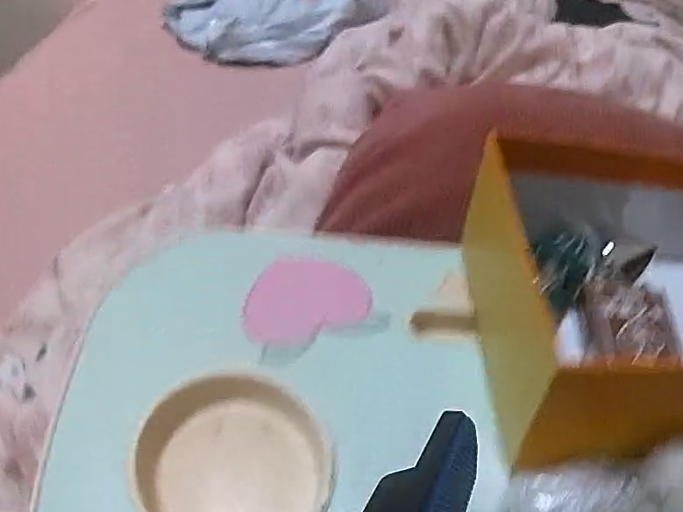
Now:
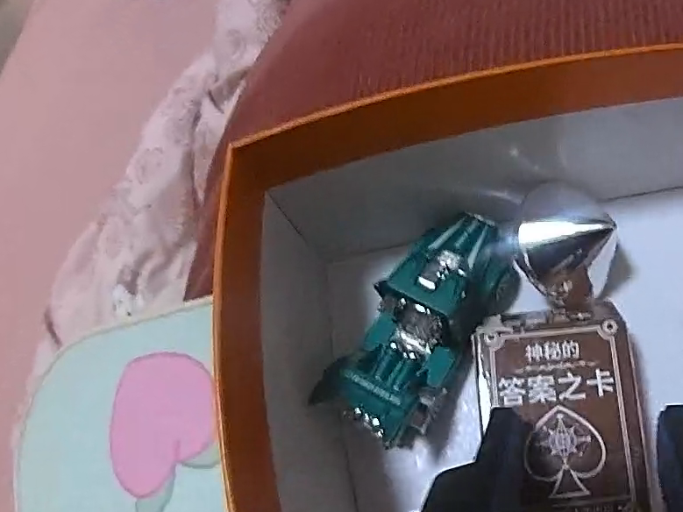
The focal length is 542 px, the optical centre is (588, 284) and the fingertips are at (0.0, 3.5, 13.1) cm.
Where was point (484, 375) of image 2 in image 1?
[590, 304]
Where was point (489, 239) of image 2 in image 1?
[583, 248]
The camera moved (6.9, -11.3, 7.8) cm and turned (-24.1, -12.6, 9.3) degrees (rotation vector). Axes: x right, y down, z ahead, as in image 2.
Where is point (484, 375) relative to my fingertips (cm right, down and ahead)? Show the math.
In image 1: (590, 304)
Lens distortion: small
Without the rotation = (590, 304) rotated by (24.1, 12.6, -9.3) degrees = (701, 51)
Parallax in y = 51 - 375 = -324 px
Pixels from centre = 51 - 284 = -233 px
Depth = (focal length * move down - pixels from centre * move ahead) / parallax = (542 * (-11.3) - (-233) * 7.8) / (-324) = (-6124.6 - (-1817.4)) / (-324) = -4307.2 / (-324) = 13.3 cm
Right of the camera = (x - centre x) * depth / focal length = (484 - 588) * 13.3 / 542 = -2.6 cm
Down from the camera = (y - centre y) * depth / focal length = (375 - 284) * 13.3 / 542 = 2.2 cm
Offset = (right, down, depth) - fingertips = (-2.6, 2.2, 13.3) - (0.0, 3.5, 13.1) = (-2.6, -1.3, 0.2) cm
Between the fingers? maybe
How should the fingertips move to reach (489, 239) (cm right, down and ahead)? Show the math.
In image 1: (583, 248)
Lens distortion: small
Without the rotation = (583, 248) rotated by (24.1, 12.6, -9.3) degrees = (685, -16)
Parallax in y = -16 - 239 = -255 px
Pixels from centre = -16 - 284 = -300 px
Depth = (focal length * move down - pixels from centre * move ahead) / parallax = (542 * (-11.3) - (-300) * 7.8) / (-255) = (-6124.6 - (-2340)) / (-255) = -3784.6 / (-255) = 14.8 cm
Right of the camera = (x - centre x) * depth / focal length = (489 - 588) * 14.8 / 542 = -2.7 cm
Down from the camera = (y - centre y) * depth / focal length = (239 - 284) * 14.8 / 542 = -1.2 cm
Offset = (right, down, depth) - fingertips = (-2.7, -1.2, 14.8) - (0.0, 3.5, 13.1) = (-2.7, -4.7, 1.7) cm
Between the fingers? no
